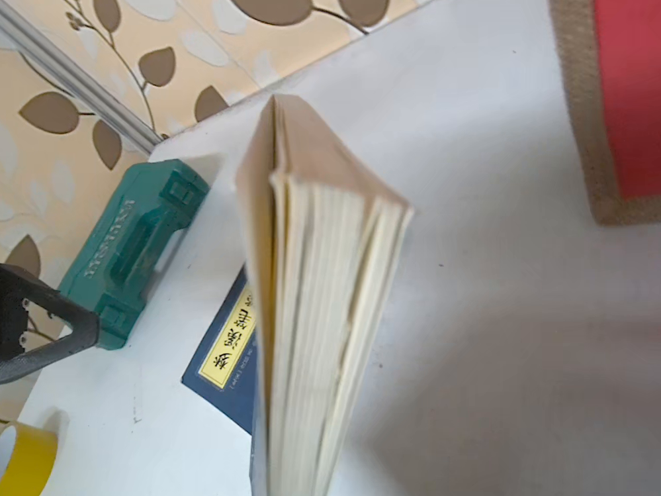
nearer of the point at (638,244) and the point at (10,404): The point at (638,244)
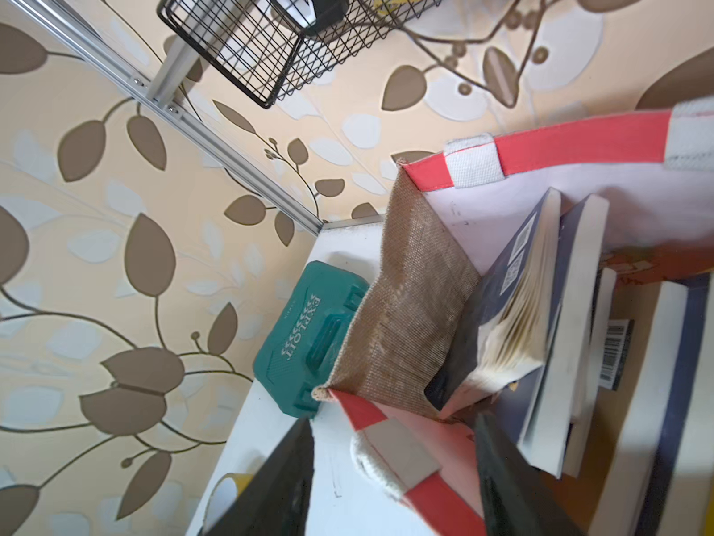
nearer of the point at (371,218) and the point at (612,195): The point at (612,195)
